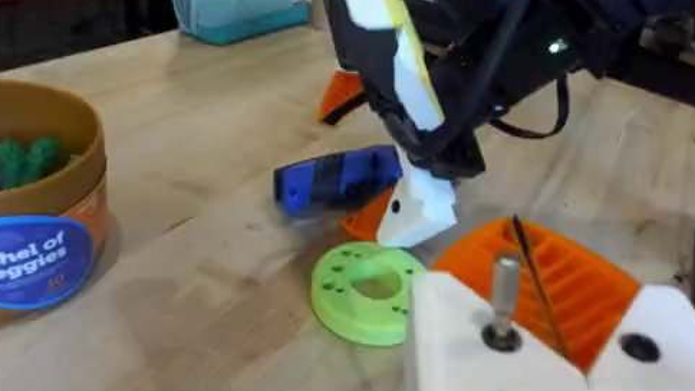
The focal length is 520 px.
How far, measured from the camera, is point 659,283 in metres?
0.44

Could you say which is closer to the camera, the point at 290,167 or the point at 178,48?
the point at 290,167

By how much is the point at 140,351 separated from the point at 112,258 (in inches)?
3.51

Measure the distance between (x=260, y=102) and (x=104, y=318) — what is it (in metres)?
0.33

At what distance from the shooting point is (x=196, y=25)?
2.408ft

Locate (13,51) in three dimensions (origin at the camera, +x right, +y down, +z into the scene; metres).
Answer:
(-1.379, -0.598, 2.297)

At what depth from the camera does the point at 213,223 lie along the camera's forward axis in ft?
1.41

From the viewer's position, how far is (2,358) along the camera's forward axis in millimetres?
312

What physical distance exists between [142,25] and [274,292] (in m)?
2.06

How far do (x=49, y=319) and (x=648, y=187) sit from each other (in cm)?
59.2

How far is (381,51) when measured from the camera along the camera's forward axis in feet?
0.99

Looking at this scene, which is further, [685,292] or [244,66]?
[244,66]

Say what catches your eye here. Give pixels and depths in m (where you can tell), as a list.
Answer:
- yellow-brown bucket (19, 207): 0.292 m
- flat green disc (368, 291): 0.382 m
- blue screwdriver (339, 177): 0.448 m
- small silvery screw (503, 291)

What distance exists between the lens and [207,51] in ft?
2.37

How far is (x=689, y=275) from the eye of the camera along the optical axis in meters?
0.46

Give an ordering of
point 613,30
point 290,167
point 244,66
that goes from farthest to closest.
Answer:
point 244,66 → point 290,167 → point 613,30

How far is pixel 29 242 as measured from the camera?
1.001 feet

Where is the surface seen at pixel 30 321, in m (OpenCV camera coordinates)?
(-0.193, 0.077, 0.335)
